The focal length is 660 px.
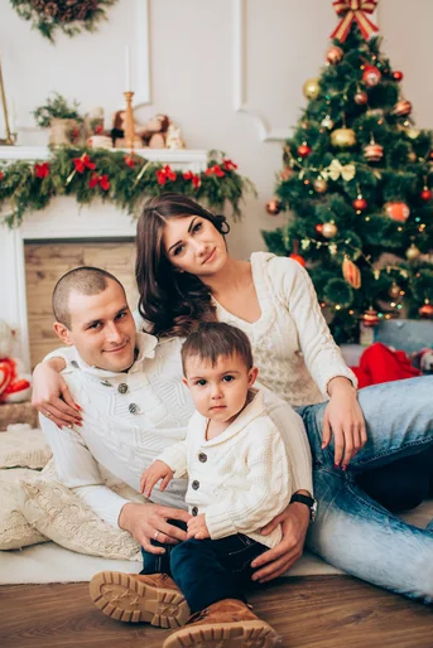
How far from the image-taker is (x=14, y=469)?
2.25 metres

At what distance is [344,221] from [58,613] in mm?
2321

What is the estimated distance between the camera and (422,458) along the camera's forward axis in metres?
1.91

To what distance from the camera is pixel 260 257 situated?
193cm

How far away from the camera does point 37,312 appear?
340 centimetres

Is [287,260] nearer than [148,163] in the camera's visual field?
Yes

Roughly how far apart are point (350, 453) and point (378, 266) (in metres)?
2.72

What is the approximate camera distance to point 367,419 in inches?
60.8

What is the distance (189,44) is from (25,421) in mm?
2235

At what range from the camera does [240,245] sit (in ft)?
12.8

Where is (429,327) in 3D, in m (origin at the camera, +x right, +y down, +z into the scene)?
(1.07, 0.02, 3.34)

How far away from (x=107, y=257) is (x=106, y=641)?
244cm

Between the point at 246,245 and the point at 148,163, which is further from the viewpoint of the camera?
the point at 246,245

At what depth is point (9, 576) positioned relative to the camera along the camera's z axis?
1620mm

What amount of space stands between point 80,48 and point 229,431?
2.73 metres

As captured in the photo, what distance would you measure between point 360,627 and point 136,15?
323cm

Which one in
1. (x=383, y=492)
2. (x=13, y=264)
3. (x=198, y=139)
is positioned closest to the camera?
(x=383, y=492)

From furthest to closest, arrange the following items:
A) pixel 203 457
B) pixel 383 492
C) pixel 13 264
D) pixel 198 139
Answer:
pixel 198 139 → pixel 13 264 → pixel 383 492 → pixel 203 457

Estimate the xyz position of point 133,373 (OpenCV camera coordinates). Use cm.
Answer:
(-21, 13, 170)

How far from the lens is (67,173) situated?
3037 mm

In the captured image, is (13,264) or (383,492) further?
(13,264)

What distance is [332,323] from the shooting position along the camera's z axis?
3.39 metres

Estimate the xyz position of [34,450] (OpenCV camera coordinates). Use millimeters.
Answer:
(-649, 453, 2355)
